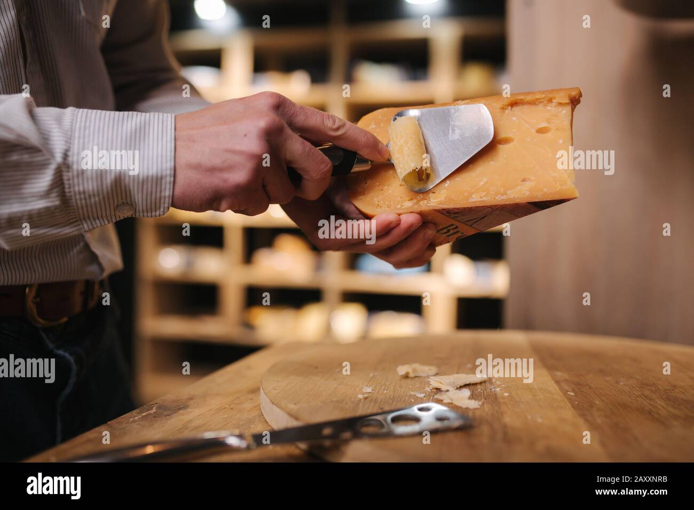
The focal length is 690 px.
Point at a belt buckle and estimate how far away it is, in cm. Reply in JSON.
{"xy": [34, 312], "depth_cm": 71.0}
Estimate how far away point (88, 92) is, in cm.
79.0
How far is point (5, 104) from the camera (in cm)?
57.5
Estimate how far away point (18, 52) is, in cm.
68.6
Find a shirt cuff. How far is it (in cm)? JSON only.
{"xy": [120, 165], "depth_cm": 60.2}
